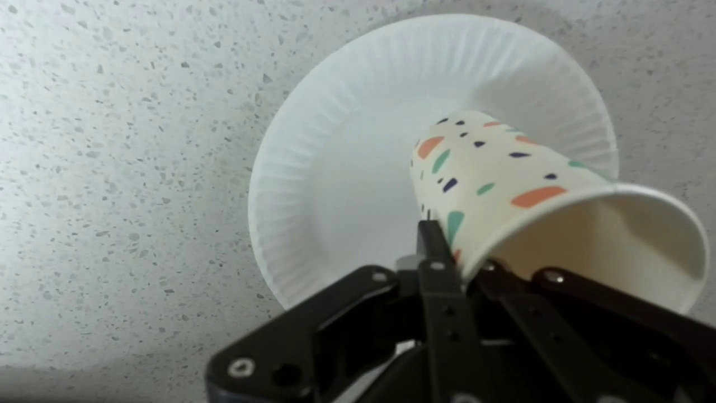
The range from the camera to pixel (397, 249) is 27 cm.
Comparing how far pixel (3, 149) and pixel (128, 280) are from the camera, the nearer is pixel (3, 149).
Of pixel (283, 302) and pixel (390, 52), the more distant from the viewpoint is pixel (283, 302).
The straight-line distance between pixel (397, 249) and pixel (114, 237) is 17 cm.
The picture puts pixel (114, 237) at a depth of 24 cm.
By my estimate, pixel (84, 137) is 21 cm from the camera.
The actual distance between pixel (3, 149) and pixel (84, 137) is close to 4 cm.
